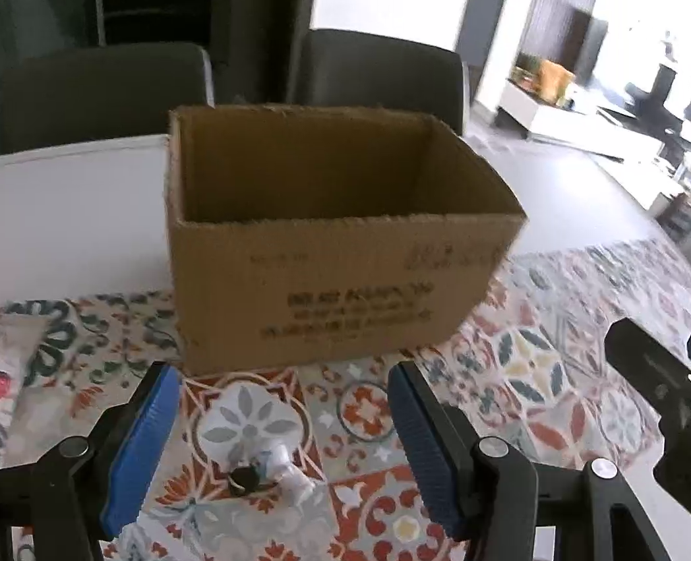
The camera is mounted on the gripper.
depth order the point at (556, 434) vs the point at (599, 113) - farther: The point at (599, 113)
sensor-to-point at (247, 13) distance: 1.27 metres
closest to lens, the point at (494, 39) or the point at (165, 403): The point at (165, 403)
